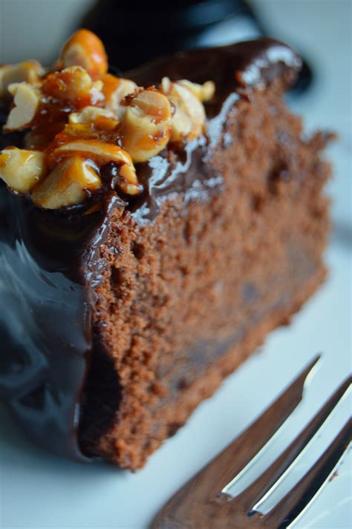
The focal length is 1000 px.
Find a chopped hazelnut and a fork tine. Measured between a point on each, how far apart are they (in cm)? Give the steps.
Chopped hazelnut: pixel (103, 158), depth ≈ 16.7 cm
Fork tine: pixel (309, 483), depth ≈ 17.8 cm
Difference across the image ≈ 6.7 cm
Depth difference = 17.8 - 16.7 = 1.1 cm
Distance = √(difference across the image² + depth difference²) = √(6.7² + 1.1²) = 6.8 cm
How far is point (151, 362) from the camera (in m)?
0.190
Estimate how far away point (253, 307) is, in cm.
22.6
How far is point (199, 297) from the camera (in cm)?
20.3
